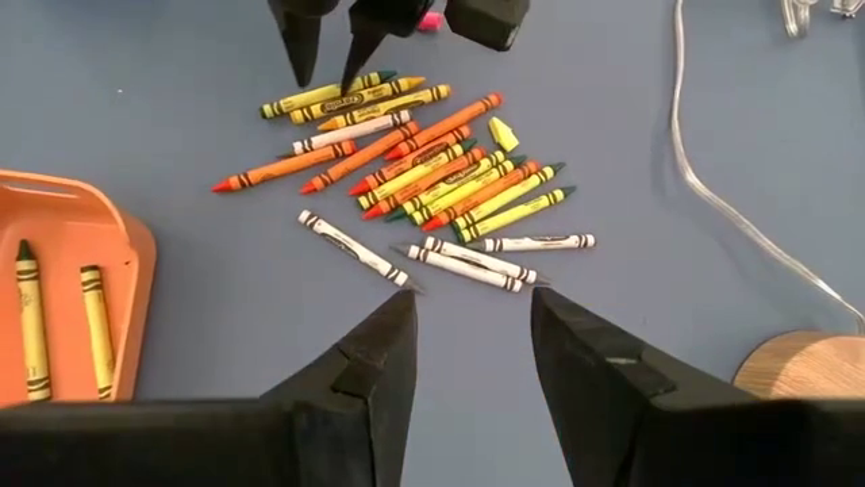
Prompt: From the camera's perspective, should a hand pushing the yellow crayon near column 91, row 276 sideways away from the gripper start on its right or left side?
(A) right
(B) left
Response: A

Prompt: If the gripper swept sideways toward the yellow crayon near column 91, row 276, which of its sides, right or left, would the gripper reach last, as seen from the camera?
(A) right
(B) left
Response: B

